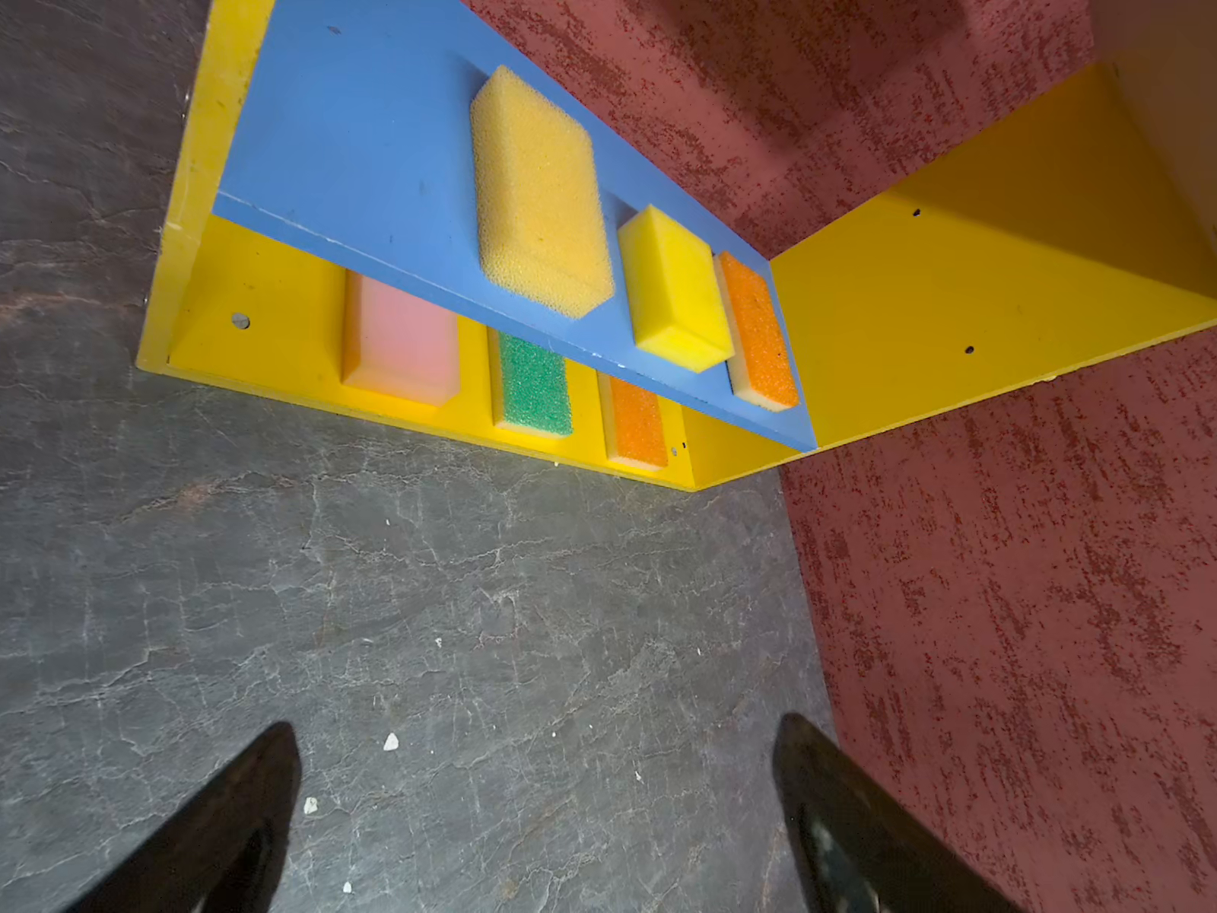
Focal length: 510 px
With scissors working up from the picture's bottom, which of the orange sponge @ (763, 382) or the yellow sponge @ (539, 211) do they reach first?
the orange sponge
Suppose the image were accidentally flipped horizontally. Would the orange sponge @ (763, 382) then show up to the left or right of the yellow sponge @ (539, 211)?
left
Would a camera move just long enough to touch the yellow sponge @ (539, 211) be too short to touch the orange sponge @ (763, 382)?
yes
After turning the printed photo 360 degrees, which side of the yellow sponge @ (539, 211) is the orange sponge @ (763, 382) on, left or right?
right
